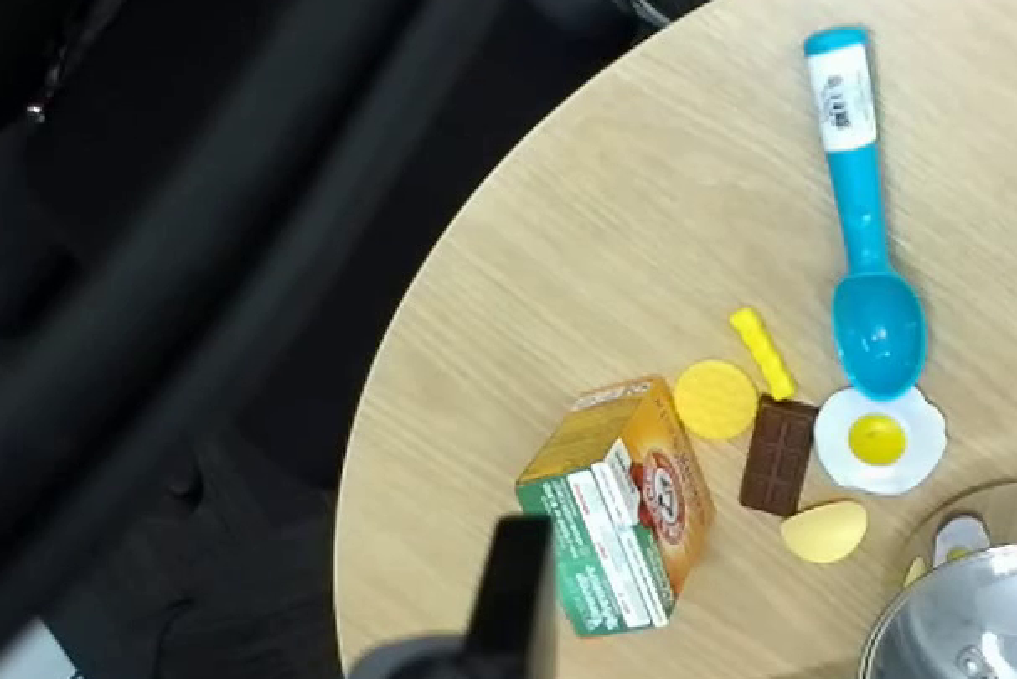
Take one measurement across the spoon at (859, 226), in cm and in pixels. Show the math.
Physical span ≈ 18.1 cm
Endpoints: (820, 32), (893, 395)
Span in pixels = √((893 − 820)² + (395 − 32)²) = 370 px
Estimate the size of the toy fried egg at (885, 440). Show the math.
Physical span ≈ 6.9 cm
Endpoints: (815, 440), (945, 440)
Span in pixels = 945 − 815 = 130 px
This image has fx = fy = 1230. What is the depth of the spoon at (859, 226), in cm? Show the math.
Distance = focal length × physical span / span in pixels = 1230 × 18.1 / 370 = 60.2 cm
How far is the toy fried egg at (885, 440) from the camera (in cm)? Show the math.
Distance = focal length × physical span / span in pixels = 1230 × 6.9 / 130 = 65.3 cm
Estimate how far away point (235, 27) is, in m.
0.92
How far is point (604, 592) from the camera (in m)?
0.60
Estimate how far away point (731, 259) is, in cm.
64.4
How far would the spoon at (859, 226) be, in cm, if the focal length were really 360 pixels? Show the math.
Distance = focal length × physical span / span in pixels = 360 × 18.1 / 370 = 17.6 cm
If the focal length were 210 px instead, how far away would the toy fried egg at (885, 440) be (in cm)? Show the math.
Distance = focal length × physical span / span in pixels = 210 × 6.9 / 130 = 11.1 cm
